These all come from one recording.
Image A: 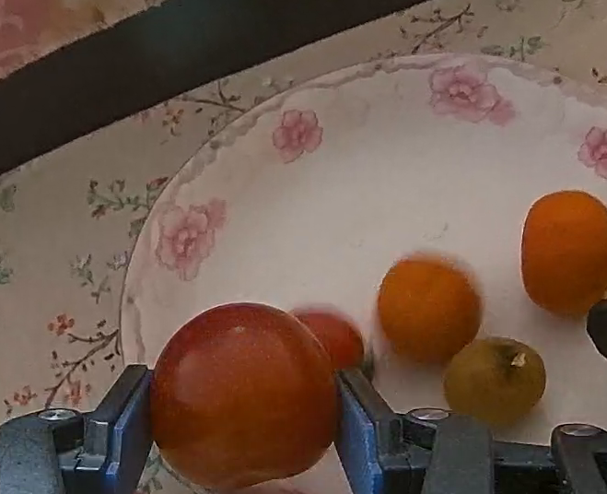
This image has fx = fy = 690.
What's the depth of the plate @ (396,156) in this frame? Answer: roughly 10.0 in
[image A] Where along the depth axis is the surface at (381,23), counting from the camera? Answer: roughly 12.8 in
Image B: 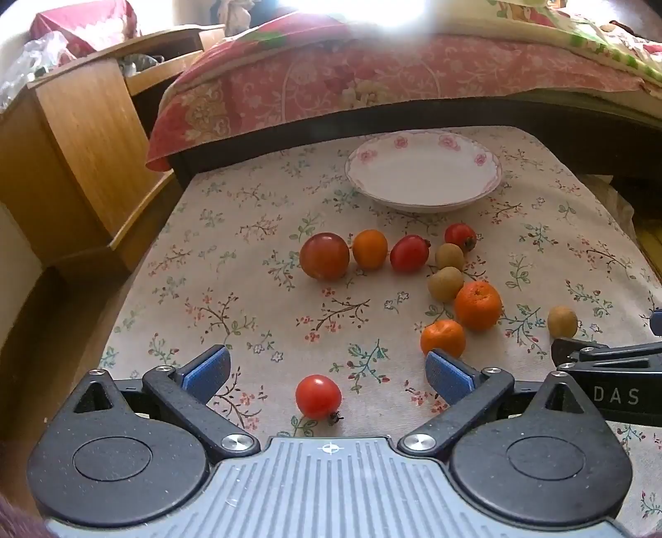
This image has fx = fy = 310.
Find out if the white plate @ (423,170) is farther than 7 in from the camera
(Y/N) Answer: Y
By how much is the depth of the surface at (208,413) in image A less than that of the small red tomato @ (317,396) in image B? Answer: 2.0 in
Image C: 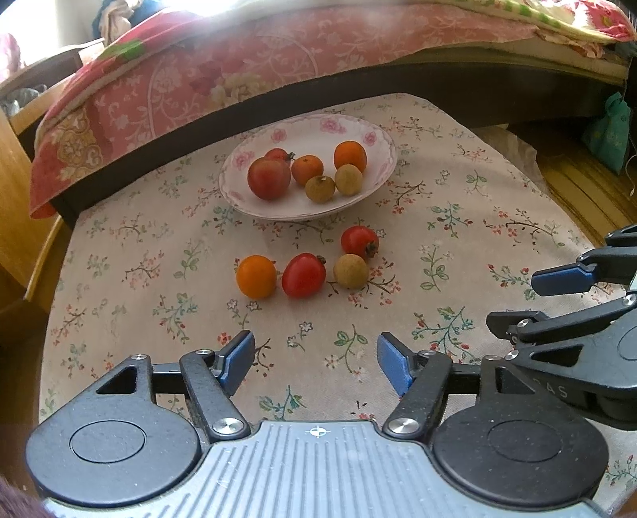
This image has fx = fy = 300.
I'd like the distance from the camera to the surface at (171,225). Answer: roughly 12.1 in
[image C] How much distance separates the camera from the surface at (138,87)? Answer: roughly 11.9 in
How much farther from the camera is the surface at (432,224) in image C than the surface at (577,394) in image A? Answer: 2.6 in
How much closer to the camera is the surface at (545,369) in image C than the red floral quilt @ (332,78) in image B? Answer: 12.5 in
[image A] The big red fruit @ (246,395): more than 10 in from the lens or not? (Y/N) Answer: N
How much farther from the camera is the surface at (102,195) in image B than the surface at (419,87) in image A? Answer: 15.4 in
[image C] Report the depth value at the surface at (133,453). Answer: roughly 1.6 in
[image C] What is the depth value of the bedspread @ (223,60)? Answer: roughly 12.6 in
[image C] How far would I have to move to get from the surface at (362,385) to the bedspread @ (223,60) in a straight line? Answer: roughly 16.4 in
